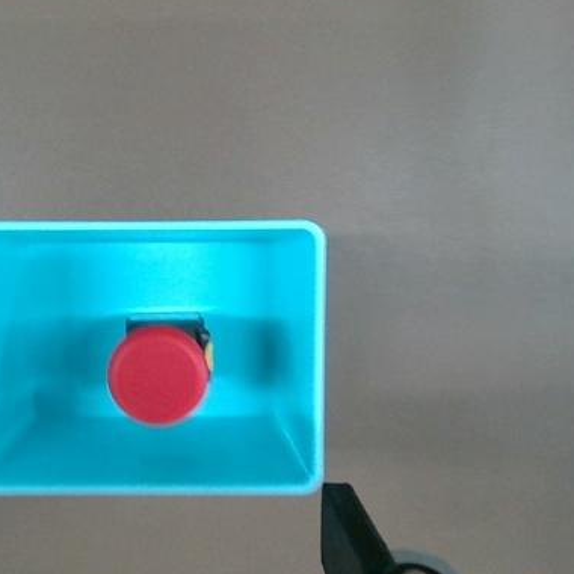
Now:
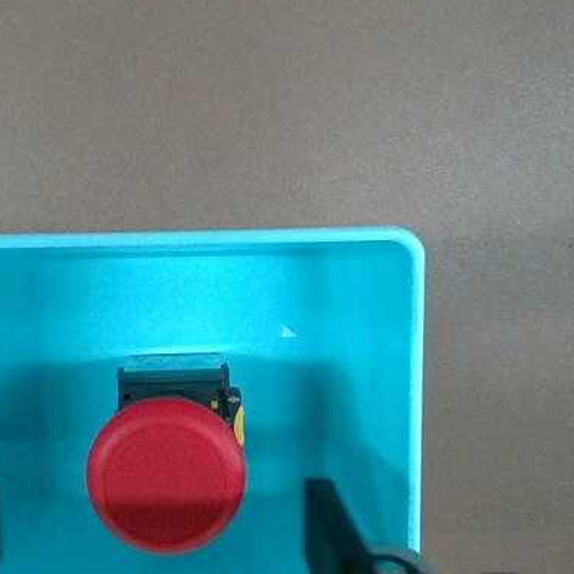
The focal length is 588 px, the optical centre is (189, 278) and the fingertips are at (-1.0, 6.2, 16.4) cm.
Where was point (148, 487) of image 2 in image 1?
[147, 383]
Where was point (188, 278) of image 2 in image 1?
[176, 258]
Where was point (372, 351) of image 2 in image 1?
[299, 309]
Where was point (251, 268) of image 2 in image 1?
[221, 251]
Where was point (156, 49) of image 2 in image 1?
[157, 93]
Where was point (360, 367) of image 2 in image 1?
[291, 321]
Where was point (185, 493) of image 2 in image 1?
[170, 388]
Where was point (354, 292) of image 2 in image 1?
[290, 267]
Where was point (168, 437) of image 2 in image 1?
[160, 351]
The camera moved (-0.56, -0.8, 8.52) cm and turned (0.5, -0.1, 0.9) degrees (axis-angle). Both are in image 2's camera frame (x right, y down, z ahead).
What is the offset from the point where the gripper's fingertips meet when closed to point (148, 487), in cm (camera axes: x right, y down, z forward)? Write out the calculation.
Same point in image 1: (147, 383)
Lens distortion: small
Corrected for the turn = (147, 383) rotated by (-0.5, 0.1, -0.9) degrees = (150, 389)
Disparity in y = 389 − 487 = -98 px
Pixels from centre = 389 − 278 = 111 px
Depth = (focal length × move down − pixels from centre × move ahead) ÷ disparity = (588 × (-0.8) − 111 × 8.52) ÷ (-98) = (-470.4 − 945.72) ÷ (-98) = -1416.12 ÷ (-98) = 14.5 cm
Right of the camera = (x − centre x) × depth ÷ focal length = (148 − 189) × 14.5 ÷ 588 = -1.0 cm
Down from the camera = (y − centre y) × depth ÷ focal length = (487 − 278) × 14.5 ÷ 588 = 5.2 cm
Offset = (right, down, depth) − fingertips = (-1.0, 5.2, 14.5) − (-1.0, 6.2, 16.4) = (0.0, -1.0, -1.9) cm
Would closing now pinch that exact spot? maybe
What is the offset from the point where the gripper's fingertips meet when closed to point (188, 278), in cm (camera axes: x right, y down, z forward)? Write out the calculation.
Same point in image 1: (176, 258)
Lens distortion: small
Corrected for the turn = (176, 258) rotated by (-0.5, 0.1, -0.9) degrees = (177, 263)
Disparity in y = 263 − 278 = -15 px
Pixels from centre = 263 − 278 = -15 px
Depth = (focal length × move down − pixels from centre × move ahead) ÷ disparity = (588 × (-0.8) − (-15) × 8.52) ÷ (-15) = (-470.4 − (-127.8)) ÷ (-15) = -342.6 ÷ (-15) = 22.8 cm
Right of the camera = (x − centre x) × depth ÷ focal length = (188 − 189) × 22.8 ÷ 588 = 0.0 cm
Down from the camera = (y − centre y) × depth ÷ focal length = (278 − 278) × 22.8 ÷ 588 = 0.0 cm
Offset = (right, down, depth) − fingertips = (0.0, 0.0, 22.8) − (-1.0, 6.2, 16.4) = (1.0, -6.2, 6.4) cm
Would closing now pinch that exact spot? no
